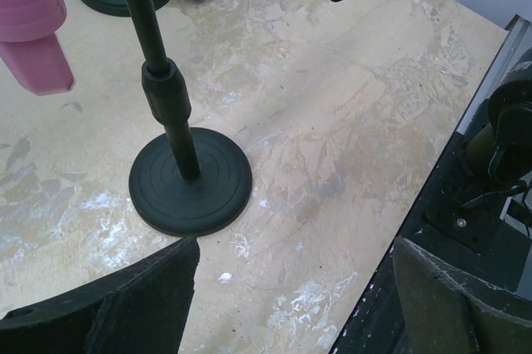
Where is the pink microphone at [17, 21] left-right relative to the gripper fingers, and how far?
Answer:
Left: 90 mm.
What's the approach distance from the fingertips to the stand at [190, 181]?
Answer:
131 mm.
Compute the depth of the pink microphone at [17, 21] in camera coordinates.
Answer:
111 mm.
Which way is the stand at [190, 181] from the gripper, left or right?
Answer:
Left.
